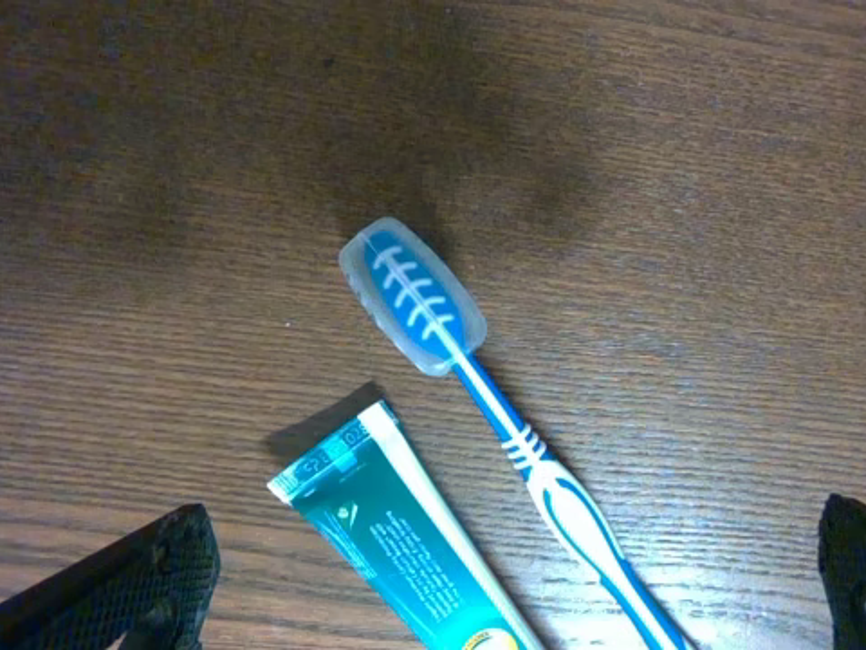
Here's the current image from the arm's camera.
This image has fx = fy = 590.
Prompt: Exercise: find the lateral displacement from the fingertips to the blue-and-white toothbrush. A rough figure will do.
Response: 2 cm left

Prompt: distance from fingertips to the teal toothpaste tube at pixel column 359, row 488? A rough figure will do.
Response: About 6 cm

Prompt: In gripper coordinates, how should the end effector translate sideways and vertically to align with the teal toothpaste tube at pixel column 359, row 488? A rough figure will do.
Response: 3 cm left, 3 cm down

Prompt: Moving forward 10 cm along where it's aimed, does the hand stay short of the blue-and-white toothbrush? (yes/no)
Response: No

